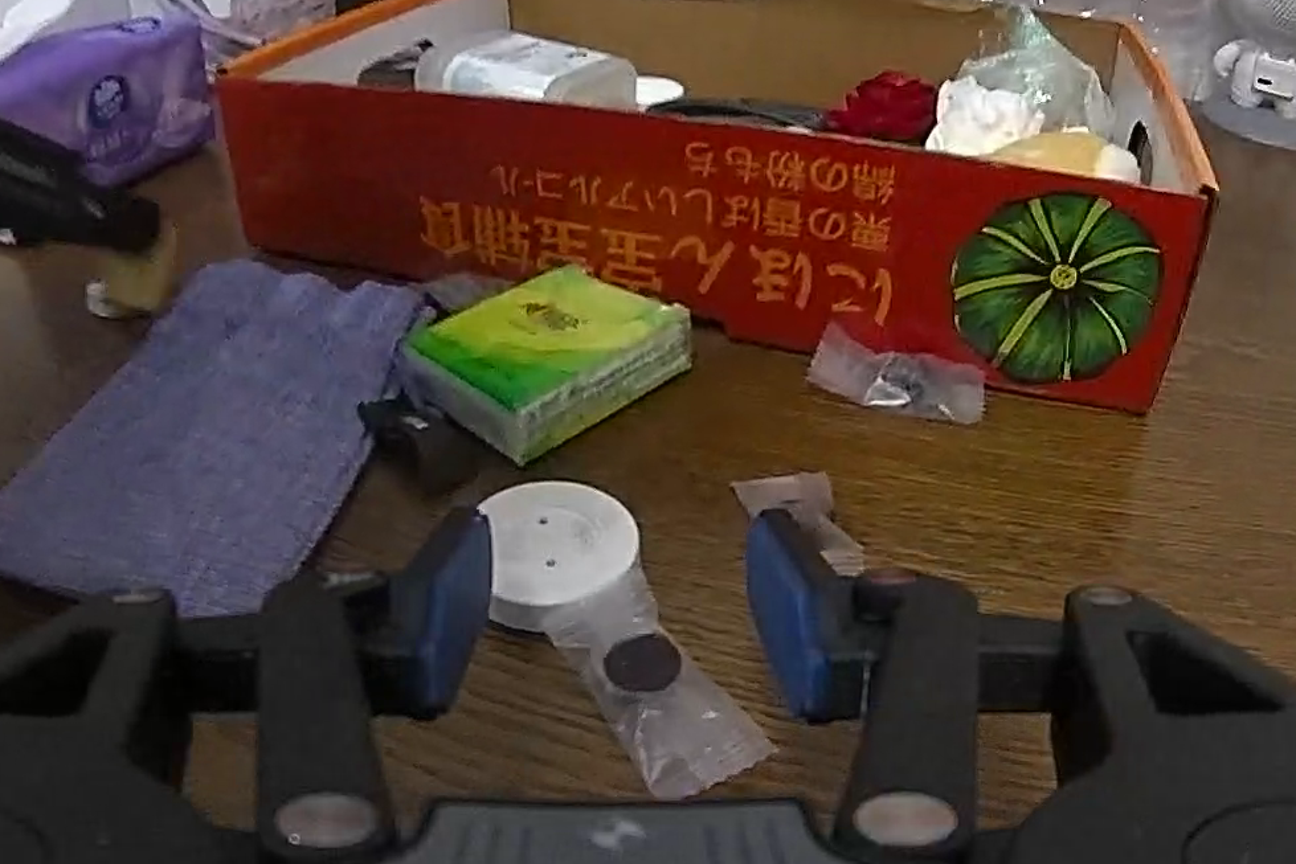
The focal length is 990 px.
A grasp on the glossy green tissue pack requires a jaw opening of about 67 mm.
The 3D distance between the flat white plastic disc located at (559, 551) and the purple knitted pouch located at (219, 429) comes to 104 mm.
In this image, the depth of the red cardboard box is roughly 275 mm.
